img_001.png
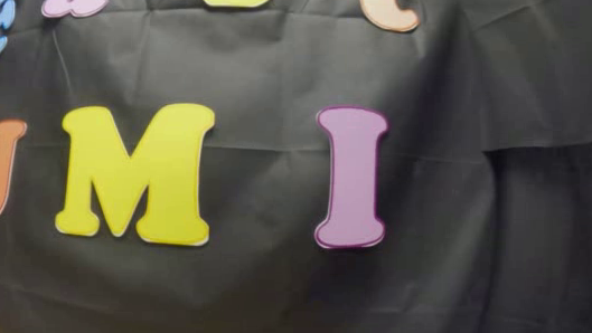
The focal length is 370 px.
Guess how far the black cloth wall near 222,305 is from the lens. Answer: About 0.679 m
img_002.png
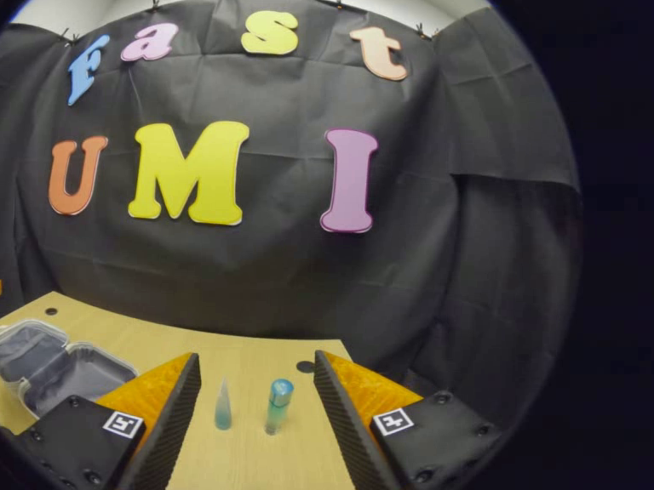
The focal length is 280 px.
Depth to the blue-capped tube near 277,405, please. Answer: About 0.391 m
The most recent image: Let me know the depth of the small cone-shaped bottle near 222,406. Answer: About 0.390 m
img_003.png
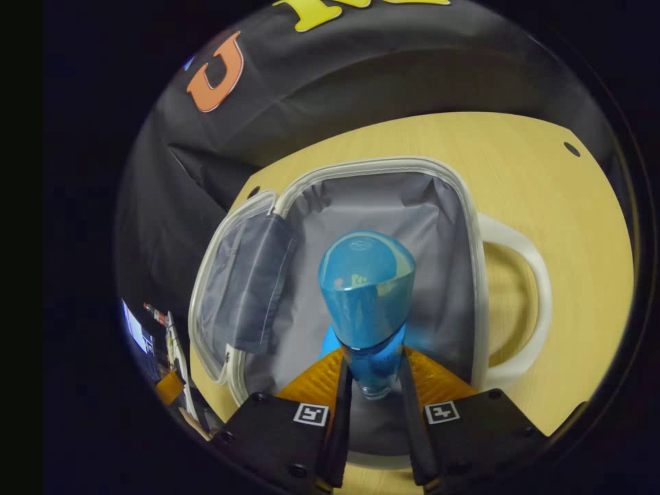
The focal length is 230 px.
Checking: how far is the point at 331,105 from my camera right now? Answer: About 0.524 m
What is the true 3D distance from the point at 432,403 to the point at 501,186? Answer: About 0.331 m
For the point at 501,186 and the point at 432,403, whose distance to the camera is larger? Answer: The point at 501,186
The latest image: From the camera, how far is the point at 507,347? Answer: About 0.155 m
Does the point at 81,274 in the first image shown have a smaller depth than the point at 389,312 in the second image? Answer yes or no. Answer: Yes
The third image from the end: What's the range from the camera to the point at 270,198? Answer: About 0.716 m
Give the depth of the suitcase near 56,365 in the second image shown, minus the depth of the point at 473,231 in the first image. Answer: -0.463 m
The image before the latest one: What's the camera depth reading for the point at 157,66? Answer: About 0.594 m
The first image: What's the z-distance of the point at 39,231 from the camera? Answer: About 0.663 m
